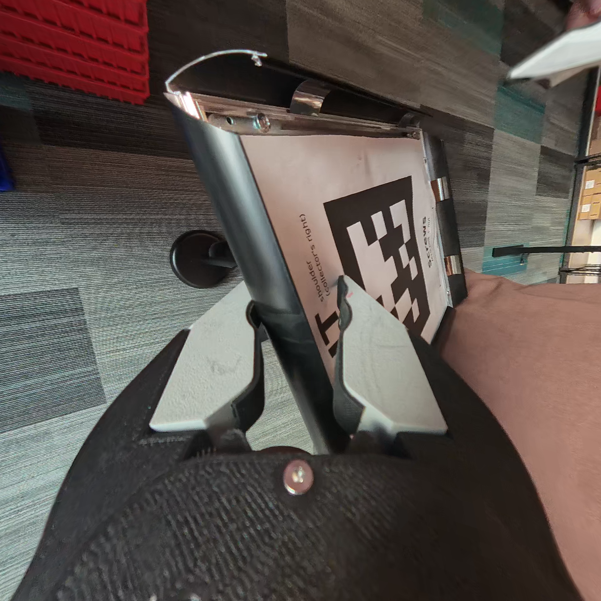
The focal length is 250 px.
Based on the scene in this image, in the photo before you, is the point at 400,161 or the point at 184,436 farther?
the point at 400,161

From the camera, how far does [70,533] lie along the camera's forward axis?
46 millimetres

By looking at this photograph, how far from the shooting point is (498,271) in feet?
7.849

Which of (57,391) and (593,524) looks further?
(57,391)

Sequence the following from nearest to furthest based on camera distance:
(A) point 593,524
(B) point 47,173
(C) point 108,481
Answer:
(C) point 108,481, (A) point 593,524, (B) point 47,173

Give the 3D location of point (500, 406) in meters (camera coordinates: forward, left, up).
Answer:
(0.290, -0.230, -0.122)

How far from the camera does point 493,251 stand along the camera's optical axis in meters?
2.263

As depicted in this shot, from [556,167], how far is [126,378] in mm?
4179

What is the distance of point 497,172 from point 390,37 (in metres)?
1.431

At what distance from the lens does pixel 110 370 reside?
0.979 metres

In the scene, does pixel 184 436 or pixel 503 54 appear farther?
pixel 503 54

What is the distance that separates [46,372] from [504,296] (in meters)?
1.320

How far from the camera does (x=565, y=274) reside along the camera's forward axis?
312.8cm

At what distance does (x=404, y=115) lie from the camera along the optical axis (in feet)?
0.708

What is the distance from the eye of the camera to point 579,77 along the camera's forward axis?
2.652 meters

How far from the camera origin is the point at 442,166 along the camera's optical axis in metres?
0.306

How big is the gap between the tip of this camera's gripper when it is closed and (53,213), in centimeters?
109.7

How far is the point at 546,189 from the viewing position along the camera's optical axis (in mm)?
2634

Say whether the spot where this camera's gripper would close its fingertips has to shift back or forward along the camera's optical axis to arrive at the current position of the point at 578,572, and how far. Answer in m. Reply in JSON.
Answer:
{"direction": "forward", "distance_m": 0.077}

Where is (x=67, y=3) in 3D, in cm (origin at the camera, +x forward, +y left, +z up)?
(52.7, 48.6, 62.0)

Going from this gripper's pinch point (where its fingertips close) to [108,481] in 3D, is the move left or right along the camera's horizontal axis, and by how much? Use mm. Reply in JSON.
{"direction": "left", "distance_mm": 40}

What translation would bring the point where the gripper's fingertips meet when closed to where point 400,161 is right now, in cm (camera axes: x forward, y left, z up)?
(8.0, -9.3, 11.4)

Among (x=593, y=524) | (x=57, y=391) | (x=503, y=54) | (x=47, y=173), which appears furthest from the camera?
(x=503, y=54)

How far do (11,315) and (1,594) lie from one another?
3.365 ft

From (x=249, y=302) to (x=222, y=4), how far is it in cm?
146.9

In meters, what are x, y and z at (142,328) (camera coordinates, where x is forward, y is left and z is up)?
(1.012, 0.633, -0.114)

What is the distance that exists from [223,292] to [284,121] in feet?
3.587
